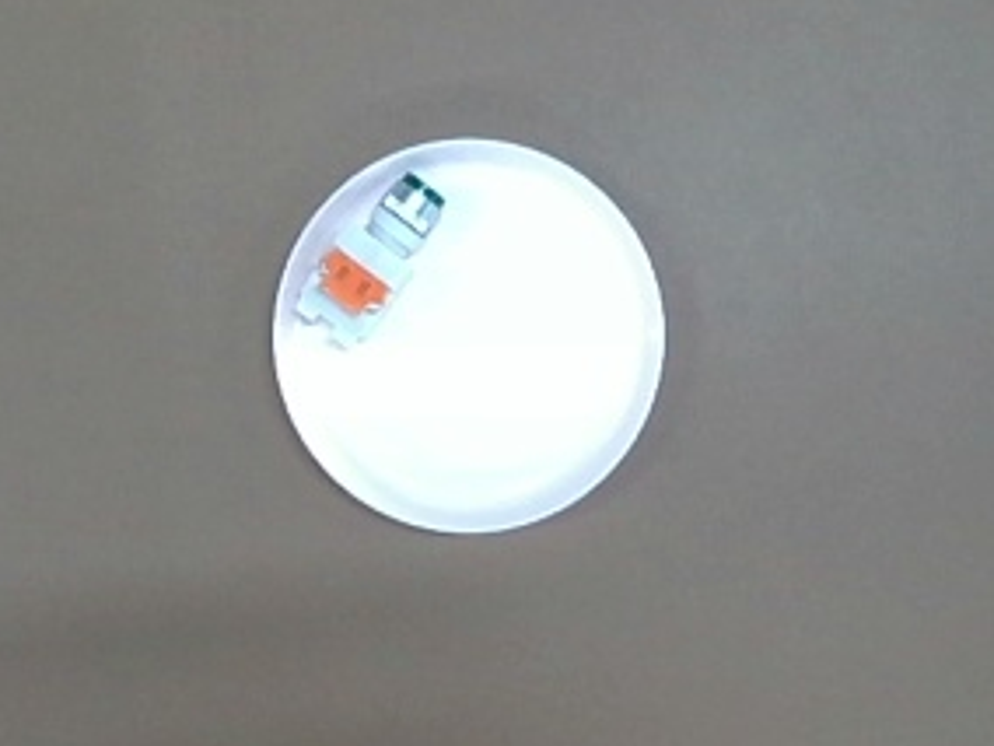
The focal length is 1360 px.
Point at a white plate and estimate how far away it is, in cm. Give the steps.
Pixel: (495, 394)
Opposite edges: (274, 336), (663, 336)
Size in pixels = 663 − 274 = 389 px
Physical size ≈ 18.5 cm
Distance from the camera = focal length × physical size ÷ size in pixels = 1360 × 18.5 ÷ 389 = 64.7 cm
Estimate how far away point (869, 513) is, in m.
0.664
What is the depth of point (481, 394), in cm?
65.8
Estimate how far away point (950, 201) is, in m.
0.646
